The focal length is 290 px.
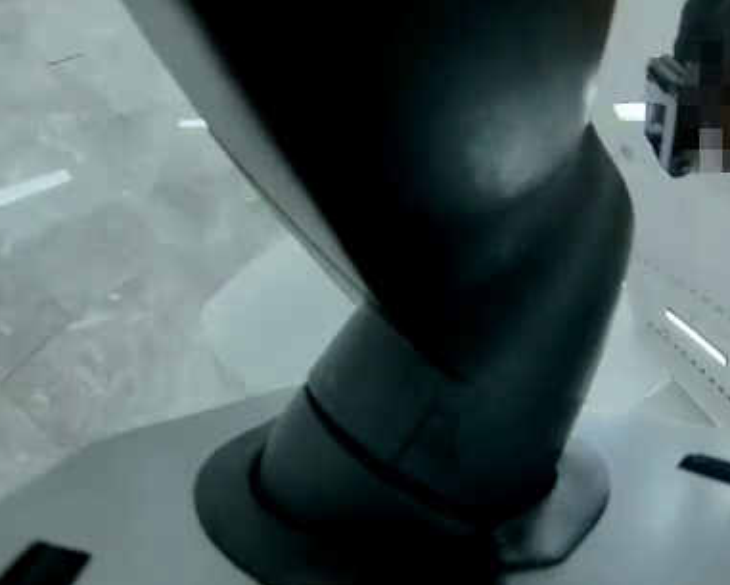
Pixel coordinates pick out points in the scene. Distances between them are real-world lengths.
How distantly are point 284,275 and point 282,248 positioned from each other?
0.168 ft

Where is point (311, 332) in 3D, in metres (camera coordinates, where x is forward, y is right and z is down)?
(0.505, -0.092, 0.070)

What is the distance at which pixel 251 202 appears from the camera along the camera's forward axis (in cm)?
95.7

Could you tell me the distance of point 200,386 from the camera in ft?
1.638

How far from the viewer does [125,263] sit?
1.541 ft

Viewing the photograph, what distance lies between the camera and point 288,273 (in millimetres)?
476

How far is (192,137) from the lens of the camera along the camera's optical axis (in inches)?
32.22

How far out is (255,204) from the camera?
3.195 feet

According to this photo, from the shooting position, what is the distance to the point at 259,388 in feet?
1.911

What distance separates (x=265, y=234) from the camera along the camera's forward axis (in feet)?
3.078

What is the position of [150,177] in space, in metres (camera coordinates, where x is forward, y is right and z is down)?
(0.602, -0.535, -0.259)

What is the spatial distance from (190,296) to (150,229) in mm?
170

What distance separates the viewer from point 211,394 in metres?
0.511

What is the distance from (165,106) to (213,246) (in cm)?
55.0

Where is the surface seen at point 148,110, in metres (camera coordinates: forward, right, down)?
(0.667, -0.668, -0.508)

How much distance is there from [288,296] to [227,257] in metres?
0.350

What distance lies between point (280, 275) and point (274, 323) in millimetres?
86
